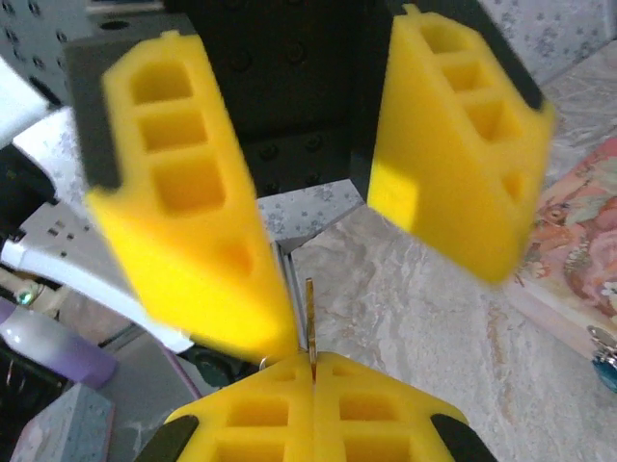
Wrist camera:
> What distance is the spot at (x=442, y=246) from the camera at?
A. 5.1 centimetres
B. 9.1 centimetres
B
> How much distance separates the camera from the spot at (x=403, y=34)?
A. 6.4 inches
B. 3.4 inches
B
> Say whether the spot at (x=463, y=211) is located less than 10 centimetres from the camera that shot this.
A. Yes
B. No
A
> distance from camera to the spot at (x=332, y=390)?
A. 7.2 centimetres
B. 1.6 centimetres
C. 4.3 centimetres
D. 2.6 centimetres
A
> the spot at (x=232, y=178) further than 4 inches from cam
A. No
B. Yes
A
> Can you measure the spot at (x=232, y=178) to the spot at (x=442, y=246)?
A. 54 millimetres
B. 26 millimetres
A
